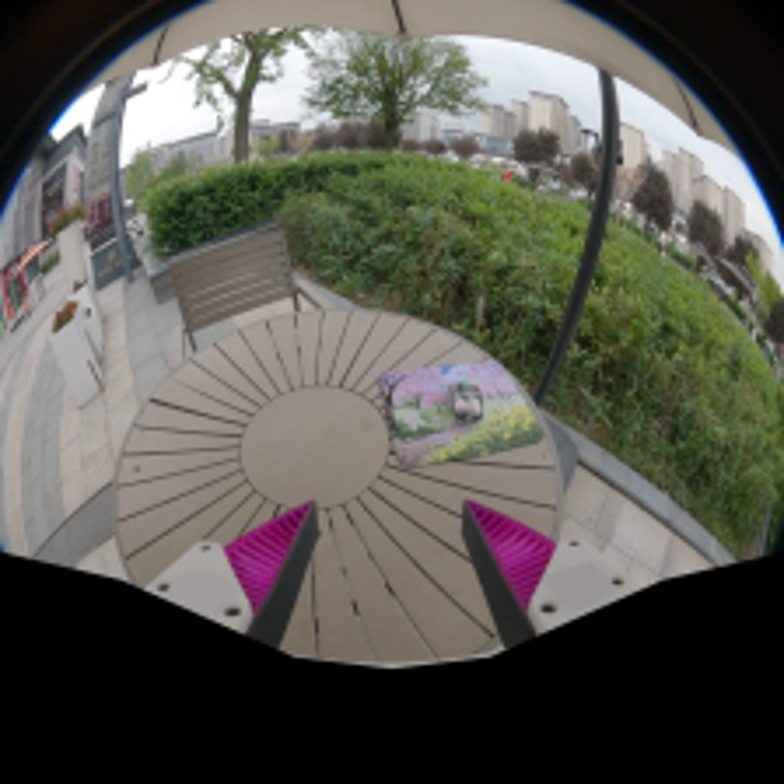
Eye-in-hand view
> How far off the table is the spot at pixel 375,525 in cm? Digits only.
0.0
